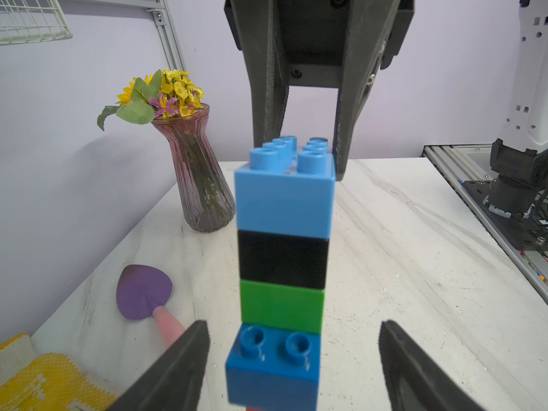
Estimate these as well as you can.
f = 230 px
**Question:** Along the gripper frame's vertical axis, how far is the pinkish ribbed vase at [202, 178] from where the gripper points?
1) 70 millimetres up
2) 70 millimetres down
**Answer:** 2) 70 millimetres down

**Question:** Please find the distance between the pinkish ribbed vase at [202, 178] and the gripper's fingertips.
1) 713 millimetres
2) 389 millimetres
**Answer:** 2) 389 millimetres

